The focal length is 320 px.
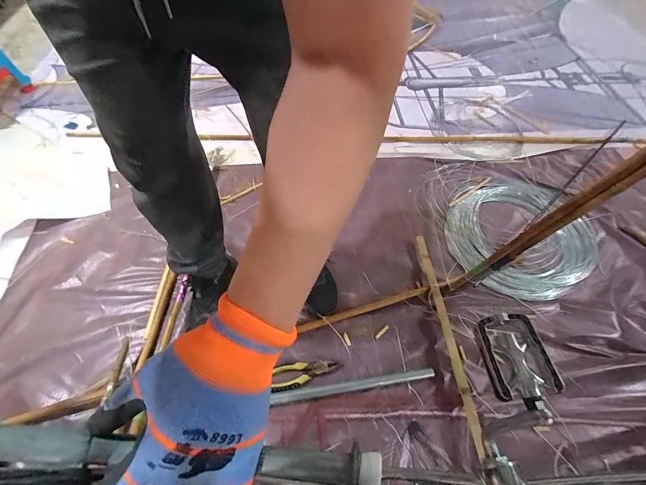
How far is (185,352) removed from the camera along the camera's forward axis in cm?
23.0

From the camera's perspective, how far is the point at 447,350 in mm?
844

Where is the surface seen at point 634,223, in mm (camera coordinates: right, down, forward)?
(1249, -75, 1273)

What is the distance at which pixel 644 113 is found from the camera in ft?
5.738

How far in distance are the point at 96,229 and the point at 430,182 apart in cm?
116.2

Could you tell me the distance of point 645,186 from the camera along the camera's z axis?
134.2 centimetres

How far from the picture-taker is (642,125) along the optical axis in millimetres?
1651

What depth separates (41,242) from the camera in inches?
38.43

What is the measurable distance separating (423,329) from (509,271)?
1.261ft

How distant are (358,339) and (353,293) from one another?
0.134 metres

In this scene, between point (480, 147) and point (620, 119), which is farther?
point (620, 119)

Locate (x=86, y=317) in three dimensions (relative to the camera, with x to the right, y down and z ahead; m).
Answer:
(-0.638, 0.204, 0.856)

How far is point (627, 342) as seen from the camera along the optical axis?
93.9 centimetres

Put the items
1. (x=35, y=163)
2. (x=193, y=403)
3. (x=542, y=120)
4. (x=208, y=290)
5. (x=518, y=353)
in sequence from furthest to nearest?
(x=542, y=120) → (x=35, y=163) → (x=208, y=290) → (x=193, y=403) → (x=518, y=353)

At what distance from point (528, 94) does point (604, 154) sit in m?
0.487

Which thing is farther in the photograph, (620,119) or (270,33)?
(620,119)

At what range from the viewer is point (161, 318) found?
0.847 metres

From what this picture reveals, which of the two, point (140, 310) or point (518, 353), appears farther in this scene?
point (140, 310)

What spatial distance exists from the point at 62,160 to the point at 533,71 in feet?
7.634

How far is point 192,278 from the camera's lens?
2.691ft

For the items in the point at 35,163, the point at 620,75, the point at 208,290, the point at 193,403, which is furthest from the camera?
the point at 620,75

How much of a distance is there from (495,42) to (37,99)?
2.392 m

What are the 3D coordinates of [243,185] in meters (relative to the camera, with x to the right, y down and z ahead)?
(-0.294, -0.209, 1.174)
